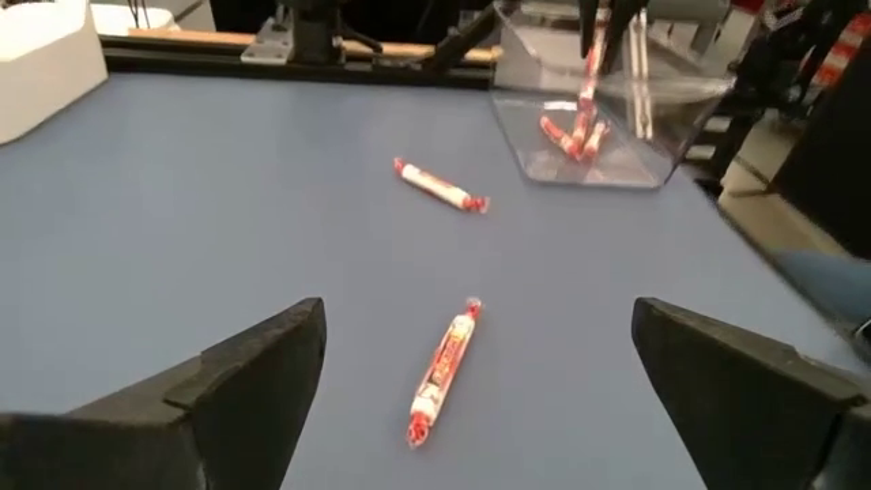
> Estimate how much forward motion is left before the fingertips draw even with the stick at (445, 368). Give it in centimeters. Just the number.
8.8
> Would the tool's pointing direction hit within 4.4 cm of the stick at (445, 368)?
No.
